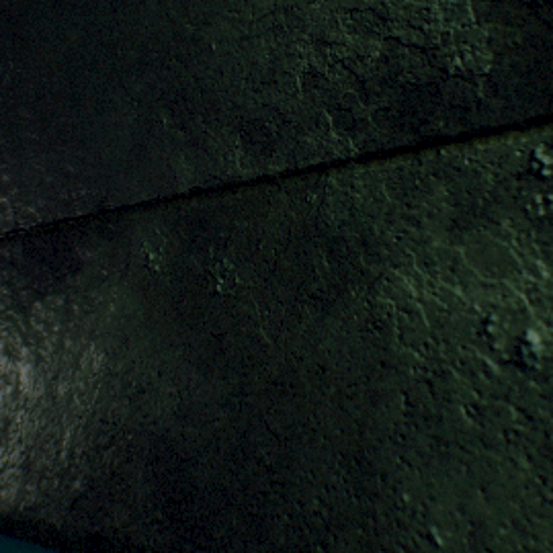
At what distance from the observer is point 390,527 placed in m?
0.81

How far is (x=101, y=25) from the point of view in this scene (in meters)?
1.26

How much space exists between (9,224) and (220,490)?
0.83 meters

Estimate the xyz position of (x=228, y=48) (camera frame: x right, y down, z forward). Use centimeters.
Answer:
(-8, -39, 107)

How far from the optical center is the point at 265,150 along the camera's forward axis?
3.34 ft

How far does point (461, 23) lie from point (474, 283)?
0.34m

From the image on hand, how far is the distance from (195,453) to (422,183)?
52 centimetres

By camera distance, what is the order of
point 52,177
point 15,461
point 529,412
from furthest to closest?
point 52,177
point 15,461
point 529,412

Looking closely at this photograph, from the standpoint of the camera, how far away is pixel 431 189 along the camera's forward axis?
2.74 ft

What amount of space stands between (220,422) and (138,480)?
186mm

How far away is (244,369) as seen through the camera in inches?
38.9

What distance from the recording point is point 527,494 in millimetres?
720

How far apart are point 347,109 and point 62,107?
0.72m

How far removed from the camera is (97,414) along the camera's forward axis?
3.85ft

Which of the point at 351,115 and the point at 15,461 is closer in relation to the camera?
the point at 351,115

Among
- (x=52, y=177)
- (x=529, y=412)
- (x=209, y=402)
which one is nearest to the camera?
(x=529, y=412)

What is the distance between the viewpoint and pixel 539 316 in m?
0.74

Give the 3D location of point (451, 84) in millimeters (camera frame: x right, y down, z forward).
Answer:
(229, -252, 827)

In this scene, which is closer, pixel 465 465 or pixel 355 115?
pixel 465 465

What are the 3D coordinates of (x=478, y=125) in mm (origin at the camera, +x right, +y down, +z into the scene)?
(252, -191, 801)

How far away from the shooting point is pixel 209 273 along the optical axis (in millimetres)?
1066

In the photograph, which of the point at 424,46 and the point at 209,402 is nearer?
the point at 424,46

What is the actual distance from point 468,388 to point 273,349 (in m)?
0.29
